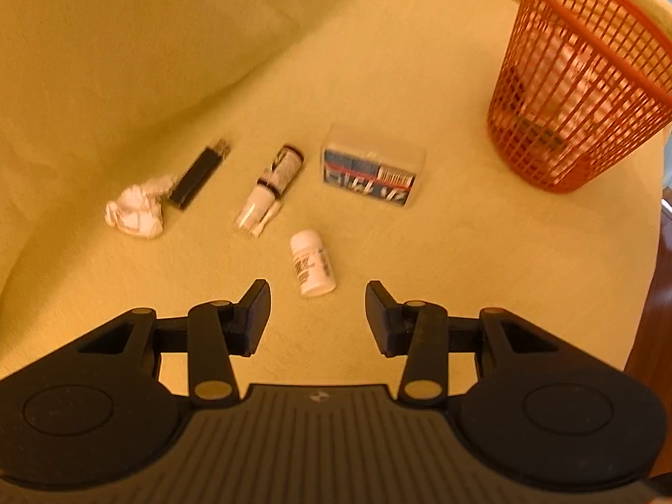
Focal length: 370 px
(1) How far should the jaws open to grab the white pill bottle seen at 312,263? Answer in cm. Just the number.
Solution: 3
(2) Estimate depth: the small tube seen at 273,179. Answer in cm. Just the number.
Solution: 31
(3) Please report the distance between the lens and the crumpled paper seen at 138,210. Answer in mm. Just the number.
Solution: 292
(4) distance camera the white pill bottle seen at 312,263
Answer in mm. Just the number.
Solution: 270
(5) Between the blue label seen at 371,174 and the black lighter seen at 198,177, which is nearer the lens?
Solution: blue label
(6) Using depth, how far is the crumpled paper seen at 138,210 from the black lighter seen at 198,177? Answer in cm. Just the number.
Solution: 7
